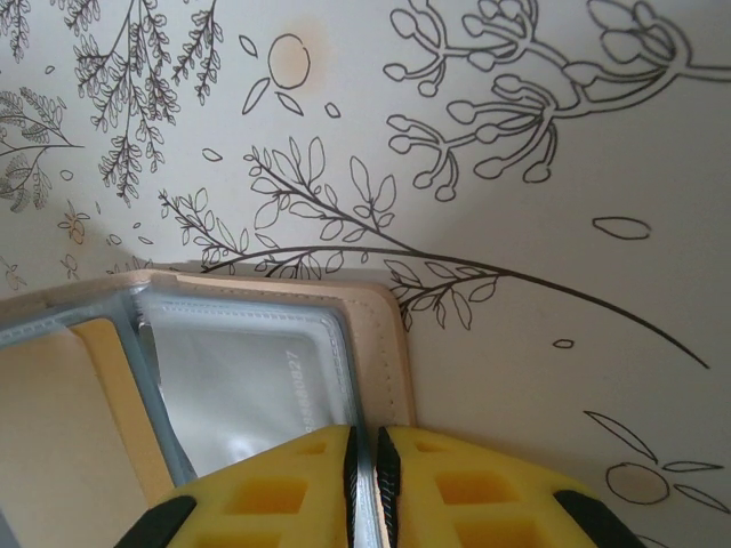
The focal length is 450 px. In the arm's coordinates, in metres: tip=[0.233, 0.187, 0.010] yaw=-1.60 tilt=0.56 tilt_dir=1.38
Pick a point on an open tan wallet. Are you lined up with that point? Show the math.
Open tan wallet: at (263, 365)
Going straight down, the gripper lands at: (374, 443)
Offset right in the image ≈ -0.024 m
Offset up in the image ≈ 0.013 m
Image right, in the arm's axes = (cos(yaw), sin(yaw)) = (cos(-1.60), sin(-1.60)) = (-0.029, -1.000)
Image up, in the arm's axes = (-sin(yaw), cos(yaw)) = (1.000, -0.029)
Move = offset right × image right + offset up × image up = -0.024 × (-0.029, -1.000) + 0.013 × (1.000, -0.029) = (0.014, 0.024) m
New position = tip + move = (0.233, 0.187) + (0.014, 0.024) = (0.247, 0.211) m
Distance to move = √(0.014² + 0.024²) = 0.028 m
Lined up (within 0.02 m)? 0.028 ≥ 0.02, so no
